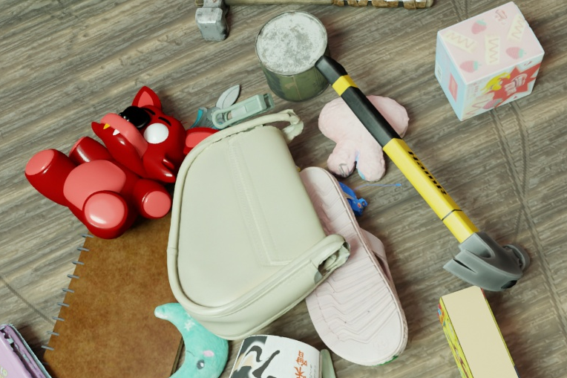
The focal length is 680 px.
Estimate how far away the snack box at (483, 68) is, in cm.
79.6
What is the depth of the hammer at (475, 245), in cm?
72.6
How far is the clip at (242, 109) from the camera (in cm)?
76.7
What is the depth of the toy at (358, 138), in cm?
81.9
